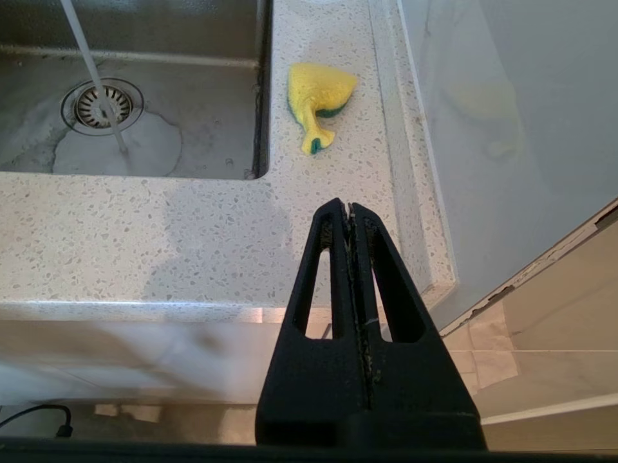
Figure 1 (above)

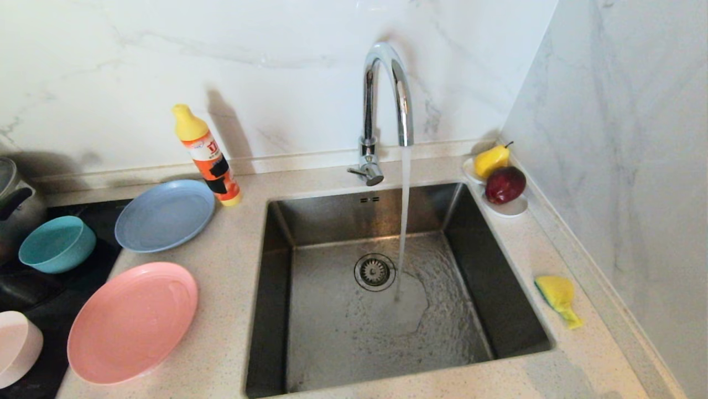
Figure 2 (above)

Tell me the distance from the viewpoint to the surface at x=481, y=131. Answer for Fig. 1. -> Looks like 23.5 cm.
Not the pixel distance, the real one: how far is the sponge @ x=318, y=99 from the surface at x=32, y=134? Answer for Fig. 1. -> Looks like 46.0 cm.
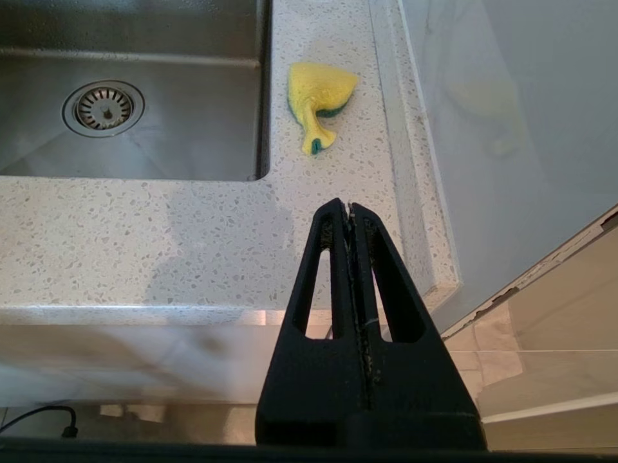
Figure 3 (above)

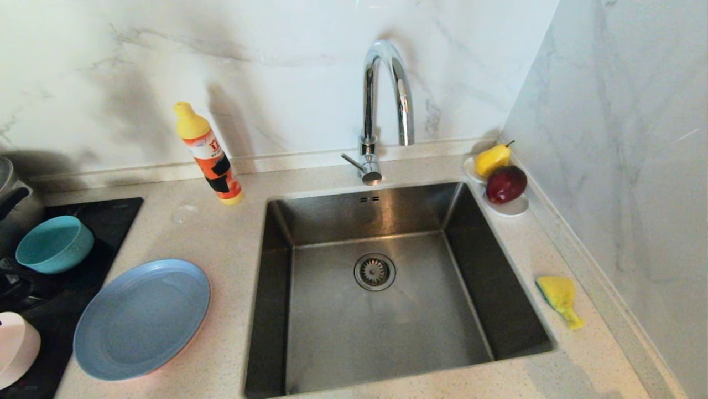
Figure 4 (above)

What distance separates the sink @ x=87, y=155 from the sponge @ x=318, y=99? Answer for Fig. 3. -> My estimate is 39.0 cm.
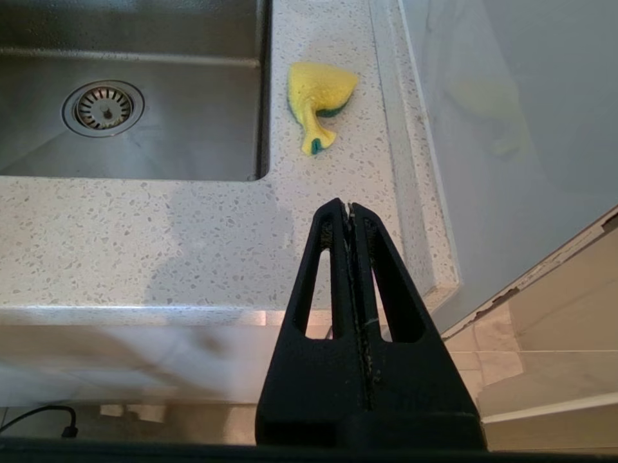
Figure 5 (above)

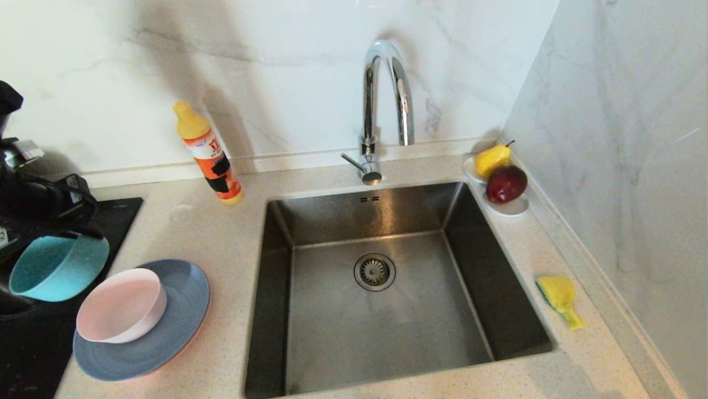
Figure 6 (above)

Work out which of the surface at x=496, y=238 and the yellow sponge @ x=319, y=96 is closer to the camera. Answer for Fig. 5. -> Looks like the surface at x=496, y=238.
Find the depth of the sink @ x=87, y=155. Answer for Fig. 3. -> 56.7 cm.
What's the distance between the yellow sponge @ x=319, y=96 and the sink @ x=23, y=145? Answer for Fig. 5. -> Roughly 46.3 cm in a straight line.
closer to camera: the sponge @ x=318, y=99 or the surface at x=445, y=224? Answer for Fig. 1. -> The surface at x=445, y=224 sits closer.
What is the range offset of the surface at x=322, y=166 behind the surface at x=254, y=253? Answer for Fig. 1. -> Something like 4.4 cm.
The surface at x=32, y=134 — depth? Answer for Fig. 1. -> 57.3 cm from the camera.
